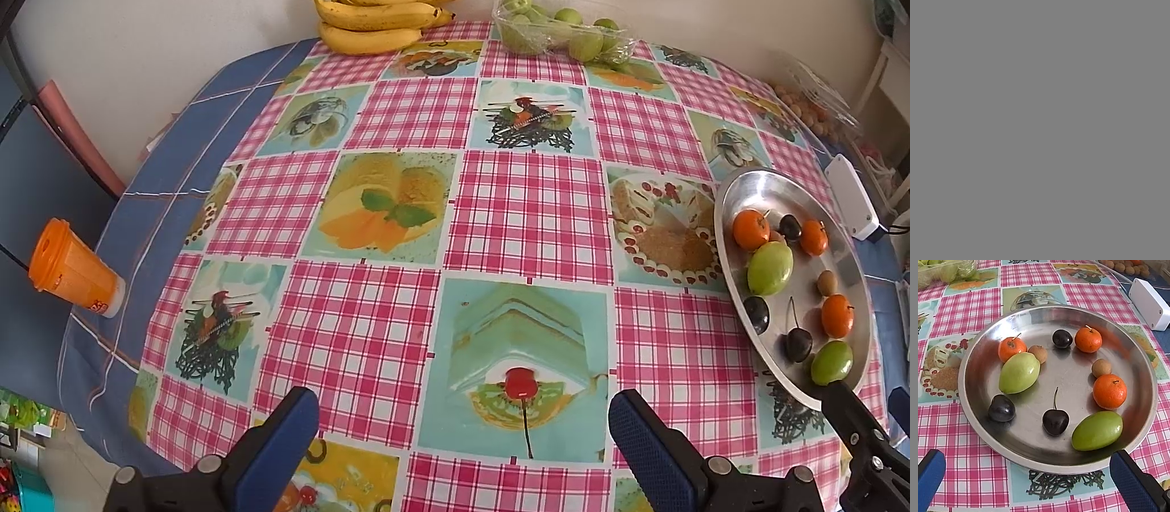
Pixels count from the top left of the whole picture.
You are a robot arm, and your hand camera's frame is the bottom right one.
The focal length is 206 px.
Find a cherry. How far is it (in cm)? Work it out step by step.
Location: (1055, 420)
Edge pixels: (1050, 409), (1069, 418)
Size in the image = √((1069 - 1050)² + (418 - 409)²) = 21 px
True size ≈ 2.2 cm
Depth = focal length × true size / size in the image = 206 × 2.2 / 21 = 21.6 cm
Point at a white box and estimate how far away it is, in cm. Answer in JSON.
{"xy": [1150, 304], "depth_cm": 29.0}
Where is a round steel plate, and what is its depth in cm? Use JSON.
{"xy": [1144, 364], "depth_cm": 22.4}
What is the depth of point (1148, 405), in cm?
19.6
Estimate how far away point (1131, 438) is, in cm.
17.8
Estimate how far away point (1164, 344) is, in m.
0.281
